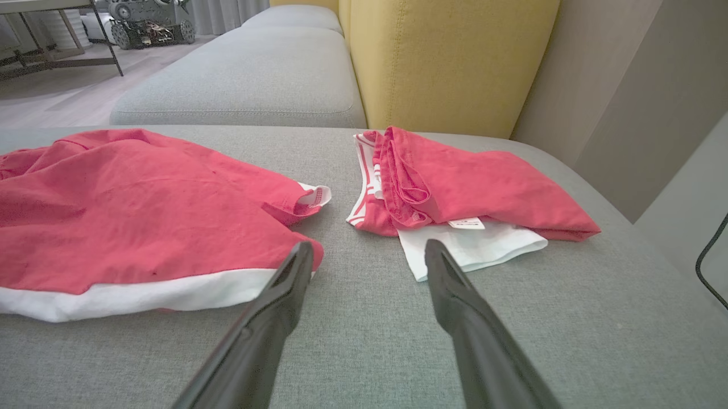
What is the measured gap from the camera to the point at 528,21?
0.464m

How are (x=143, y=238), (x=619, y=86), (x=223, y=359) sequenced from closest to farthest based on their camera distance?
(x=223, y=359) → (x=143, y=238) → (x=619, y=86)

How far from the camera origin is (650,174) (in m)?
0.522

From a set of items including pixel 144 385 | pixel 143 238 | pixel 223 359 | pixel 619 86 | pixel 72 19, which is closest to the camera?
pixel 223 359

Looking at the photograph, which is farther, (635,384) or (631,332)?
(631,332)

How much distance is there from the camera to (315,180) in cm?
30.6

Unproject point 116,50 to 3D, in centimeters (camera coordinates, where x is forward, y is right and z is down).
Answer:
(239.2, -222.0, -159.2)

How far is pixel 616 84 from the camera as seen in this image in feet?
1.326

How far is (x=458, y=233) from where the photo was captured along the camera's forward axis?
0.247 metres

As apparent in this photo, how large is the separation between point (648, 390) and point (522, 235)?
0.439 feet

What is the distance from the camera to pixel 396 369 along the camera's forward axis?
178 mm

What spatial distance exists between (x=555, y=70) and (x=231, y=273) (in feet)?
2.100

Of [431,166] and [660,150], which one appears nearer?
[431,166]

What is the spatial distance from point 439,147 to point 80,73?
2.784 meters

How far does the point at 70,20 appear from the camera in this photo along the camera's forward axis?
2.238 meters

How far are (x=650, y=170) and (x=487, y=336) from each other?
2.293 ft

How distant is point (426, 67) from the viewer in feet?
1.661

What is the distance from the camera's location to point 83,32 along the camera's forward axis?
7.971ft

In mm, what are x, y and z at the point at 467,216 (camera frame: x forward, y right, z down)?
(243, 89, -9)

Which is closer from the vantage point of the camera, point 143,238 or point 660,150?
point 143,238

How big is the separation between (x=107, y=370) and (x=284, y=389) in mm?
110

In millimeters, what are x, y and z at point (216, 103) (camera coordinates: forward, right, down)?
(581, -309, -261)

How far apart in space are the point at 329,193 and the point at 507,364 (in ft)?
0.732
